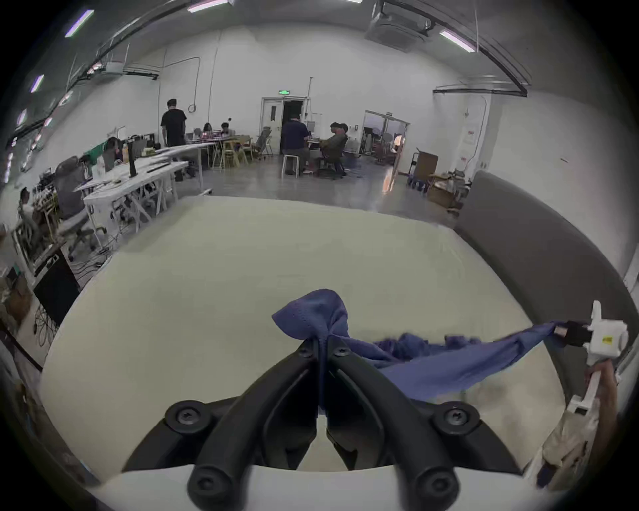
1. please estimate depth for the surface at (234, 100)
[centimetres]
446 cm
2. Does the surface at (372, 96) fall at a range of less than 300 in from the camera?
yes
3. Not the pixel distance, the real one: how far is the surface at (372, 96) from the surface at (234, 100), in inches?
182 in
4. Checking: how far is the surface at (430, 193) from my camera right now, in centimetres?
394 cm
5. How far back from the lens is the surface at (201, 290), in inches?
19 in
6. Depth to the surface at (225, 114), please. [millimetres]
4725 mm
